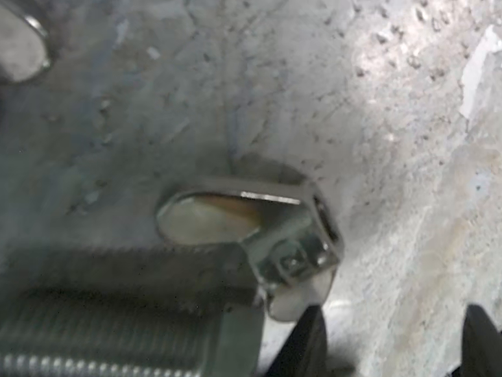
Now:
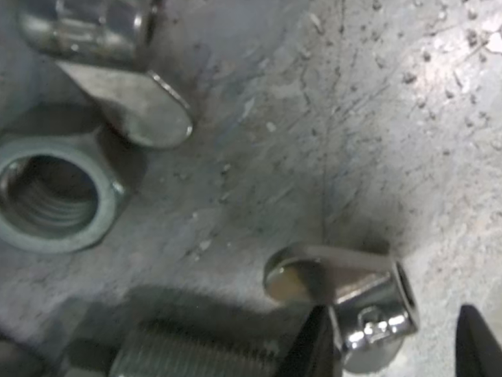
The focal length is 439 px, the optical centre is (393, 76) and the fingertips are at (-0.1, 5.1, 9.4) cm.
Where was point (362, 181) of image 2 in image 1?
[270, 111]
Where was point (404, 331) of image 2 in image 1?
[327, 263]
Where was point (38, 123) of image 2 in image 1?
out of view
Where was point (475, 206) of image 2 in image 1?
[397, 130]
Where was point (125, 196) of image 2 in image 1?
out of view
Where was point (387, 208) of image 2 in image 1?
[301, 140]
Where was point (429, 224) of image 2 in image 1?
[350, 154]
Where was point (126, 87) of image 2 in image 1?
out of view
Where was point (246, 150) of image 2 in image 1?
[127, 82]
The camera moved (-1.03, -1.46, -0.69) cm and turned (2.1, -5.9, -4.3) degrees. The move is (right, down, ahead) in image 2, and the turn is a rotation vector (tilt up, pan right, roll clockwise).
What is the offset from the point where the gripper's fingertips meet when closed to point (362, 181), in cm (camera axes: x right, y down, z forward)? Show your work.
Same point in image 1: (270, 111)
Lens distortion: small
Without the rotation = (270, 111) rotated by (-2.1, 5.9, 4.3) degrees = (314, 119)
Shift in y = 119 - 181 = -62 px
Pixels from centre = 119 - 76 = 43 px
Depth = (focal length * move down - pixels from centre * move ahead) / shift = (439 * (-1.46) - 43 * (-0.69)) / (-62) = (-640.94 - (-29.67)) / (-62) = -611.27 / (-62) = 9.9 cm
Right of the camera: about -0.7 cm
Down from the camera: about 2.2 cm
From the fingertips = (right, down, depth) - fingertips = (-0.7, 2.2, 9.9) - (-0.1, 5.1, 9.4) = (-0.6, -2.9, 0.5) cm
If I closed now, would that point be between the fingertips? no
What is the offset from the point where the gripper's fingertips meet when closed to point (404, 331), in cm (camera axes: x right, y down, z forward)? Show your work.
Same point in image 1: (327, 263)
Lens distortion: small
Without the rotation = (327, 263) rotated by (-2.1, 5.9, 4.3) degrees = (358, 276)
Shift in y = 276 - 331 = -55 px
Pixels from centre = 276 - 76 = 200 px
Depth = (focal length * move down - pixels from centre * move ahead) / shift = (439 * (-1.46) - 200 * (-0.69)) / (-55) = (-640.94 - (-138)) / (-55) = -502.94 / (-55) = 9.1 cm
Right of the camera: about 0.2 cm
Down from the camera: about 5.0 cm
From the fingertips = (right, down, depth) - fingertips = (0.2, 5.0, 9.1) - (-0.1, 5.1, 9.4) = (0.3, -0.1, -0.3) cm
If I closed now, would that point be between the fingertips? yes
